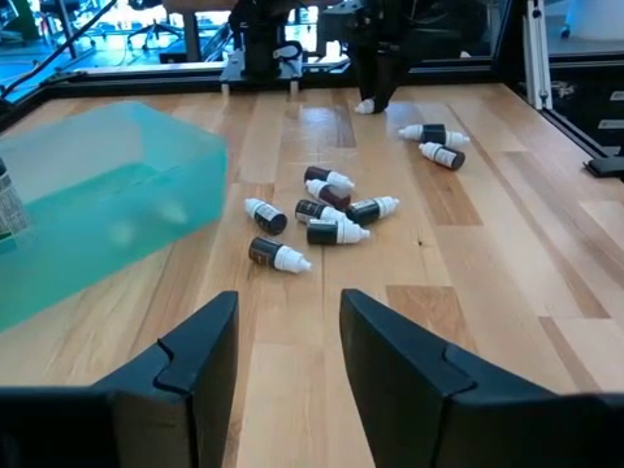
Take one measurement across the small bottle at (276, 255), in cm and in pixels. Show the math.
Actual size ~ 4.7 cm
Opposite edges: (250, 248), (311, 265)
Apparent size = sqrt((311 - 250)**2 + (265 - 248)**2) = 63 px
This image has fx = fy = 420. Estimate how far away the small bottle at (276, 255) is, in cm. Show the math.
Distance from the camera = focal length * actual size / apparent size = 420 * 4.7 / 63 = 31.3 cm
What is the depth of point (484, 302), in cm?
27.7
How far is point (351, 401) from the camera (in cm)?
22.6
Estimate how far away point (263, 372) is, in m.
0.245
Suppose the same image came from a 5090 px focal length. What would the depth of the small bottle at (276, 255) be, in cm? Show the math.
Distance from the camera = focal length * actual size / apparent size = 5090 * 4.7 / 63 = 379.7 cm
